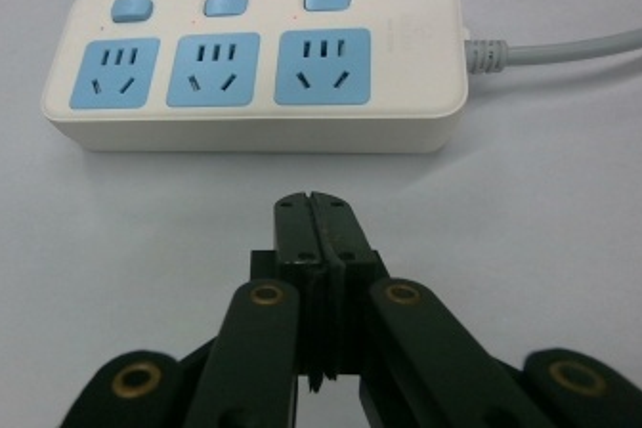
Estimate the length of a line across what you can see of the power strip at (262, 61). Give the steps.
Actual size ~ 16.4 cm
Endpoints: (54, 61), (463, 61)
Size in the image = 463 - 54 = 409 px
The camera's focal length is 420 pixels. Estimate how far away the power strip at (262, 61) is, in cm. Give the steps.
Depth = focal length * actual size / size in the image = 420 * 16.4 / 409 = 16.8 cm
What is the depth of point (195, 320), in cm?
15.8
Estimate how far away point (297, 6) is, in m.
0.165
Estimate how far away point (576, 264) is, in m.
0.145
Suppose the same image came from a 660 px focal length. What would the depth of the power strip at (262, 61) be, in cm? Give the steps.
Depth = focal length * actual size / size in the image = 660 * 16.4 / 409 = 26.5 cm
